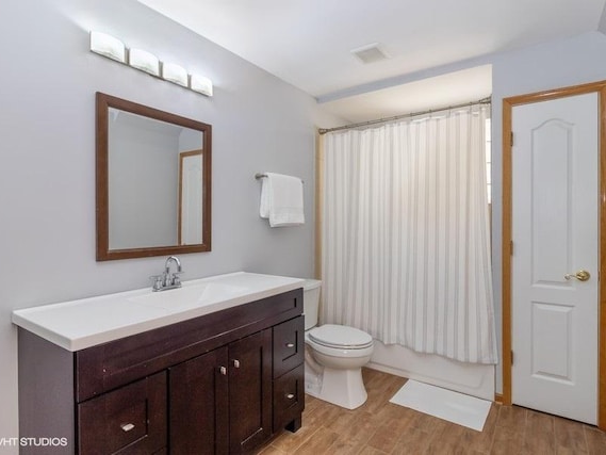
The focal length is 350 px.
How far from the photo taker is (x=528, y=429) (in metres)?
1.96

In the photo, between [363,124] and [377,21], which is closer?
[377,21]

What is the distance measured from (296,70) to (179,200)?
1312mm

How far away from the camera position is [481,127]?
227 centimetres

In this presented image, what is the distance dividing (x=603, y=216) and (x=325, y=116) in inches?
87.1

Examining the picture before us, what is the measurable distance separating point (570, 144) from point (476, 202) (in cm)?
61

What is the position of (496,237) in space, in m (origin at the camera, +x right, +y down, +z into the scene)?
(1.29, 0.06, 2.25)

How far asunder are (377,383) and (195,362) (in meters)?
1.66

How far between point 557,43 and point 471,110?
580mm

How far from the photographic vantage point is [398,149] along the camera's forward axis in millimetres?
2633

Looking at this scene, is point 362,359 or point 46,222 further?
point 362,359

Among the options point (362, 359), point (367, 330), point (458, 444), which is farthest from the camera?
point (367, 330)

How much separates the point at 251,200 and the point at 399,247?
117 cm

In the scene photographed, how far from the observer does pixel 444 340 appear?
244cm

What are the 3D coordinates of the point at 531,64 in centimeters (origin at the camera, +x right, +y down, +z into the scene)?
(145, -103, 214)

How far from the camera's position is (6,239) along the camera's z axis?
1369 millimetres

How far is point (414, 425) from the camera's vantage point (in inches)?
80.5

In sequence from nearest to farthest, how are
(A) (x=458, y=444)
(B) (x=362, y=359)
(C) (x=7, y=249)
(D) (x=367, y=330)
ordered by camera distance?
(C) (x=7, y=249) < (A) (x=458, y=444) < (B) (x=362, y=359) < (D) (x=367, y=330)

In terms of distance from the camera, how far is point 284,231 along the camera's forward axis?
8.91ft

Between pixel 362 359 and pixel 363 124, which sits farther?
pixel 363 124

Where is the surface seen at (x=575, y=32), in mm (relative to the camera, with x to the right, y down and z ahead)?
(1586, -1134, 1950)

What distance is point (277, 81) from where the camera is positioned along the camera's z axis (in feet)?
8.66

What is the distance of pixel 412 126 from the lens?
2571mm
